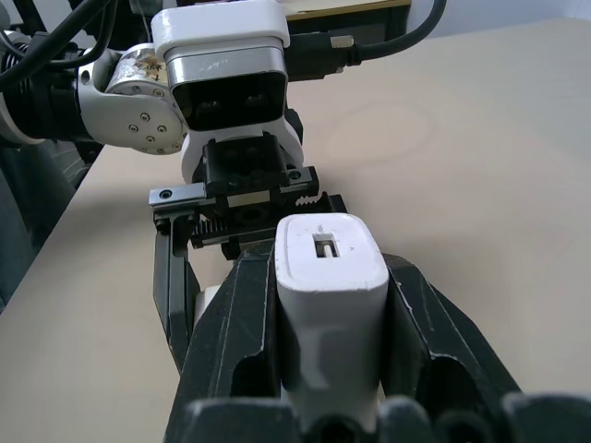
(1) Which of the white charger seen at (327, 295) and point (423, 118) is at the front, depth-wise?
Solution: the white charger seen at (327, 295)
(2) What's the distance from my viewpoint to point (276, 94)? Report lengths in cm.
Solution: 14.2cm
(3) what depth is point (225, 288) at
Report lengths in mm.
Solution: 72mm
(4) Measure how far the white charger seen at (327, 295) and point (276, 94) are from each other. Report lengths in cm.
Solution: 9.9cm
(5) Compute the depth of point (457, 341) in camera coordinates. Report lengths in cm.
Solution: 6.1cm
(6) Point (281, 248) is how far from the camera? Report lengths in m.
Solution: 0.077m
